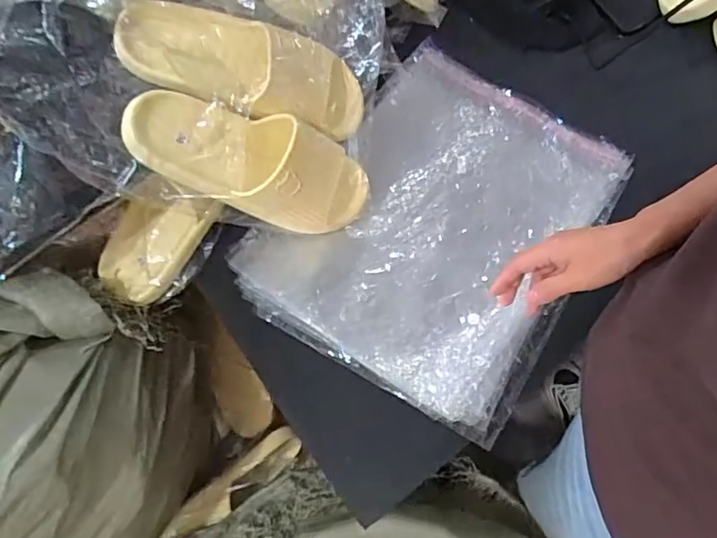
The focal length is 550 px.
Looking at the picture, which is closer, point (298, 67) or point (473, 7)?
point (298, 67)

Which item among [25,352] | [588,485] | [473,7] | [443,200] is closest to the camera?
[588,485]

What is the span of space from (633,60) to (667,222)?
16.19 inches

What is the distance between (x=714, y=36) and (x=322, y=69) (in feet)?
1.85

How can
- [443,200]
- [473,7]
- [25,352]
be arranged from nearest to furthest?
[25,352], [443,200], [473,7]

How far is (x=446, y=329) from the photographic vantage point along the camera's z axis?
0.56 m

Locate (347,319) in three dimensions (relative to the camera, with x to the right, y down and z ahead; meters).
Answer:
(-0.011, 0.054, 0.586)

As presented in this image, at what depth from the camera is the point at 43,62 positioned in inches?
21.52

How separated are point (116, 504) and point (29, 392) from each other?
15.5cm

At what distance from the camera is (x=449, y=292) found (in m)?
0.59

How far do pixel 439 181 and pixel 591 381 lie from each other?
0.29 metres

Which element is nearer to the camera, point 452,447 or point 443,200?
point 452,447

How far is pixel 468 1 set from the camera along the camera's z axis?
736 millimetres

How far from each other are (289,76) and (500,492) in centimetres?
59.0

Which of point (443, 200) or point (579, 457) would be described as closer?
point (579, 457)

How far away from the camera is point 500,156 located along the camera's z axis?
0.66 metres

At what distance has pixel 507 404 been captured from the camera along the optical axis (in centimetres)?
54.9

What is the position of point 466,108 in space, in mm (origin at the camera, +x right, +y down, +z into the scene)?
(140, -208, 699)

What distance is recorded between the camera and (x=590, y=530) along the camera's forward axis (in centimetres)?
49.9

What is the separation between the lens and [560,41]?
741 millimetres

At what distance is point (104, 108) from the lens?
55.5 cm

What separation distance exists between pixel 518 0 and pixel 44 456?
78.2 cm

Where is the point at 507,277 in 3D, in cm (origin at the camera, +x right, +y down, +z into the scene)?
(14.2, 0.8, 51.2)
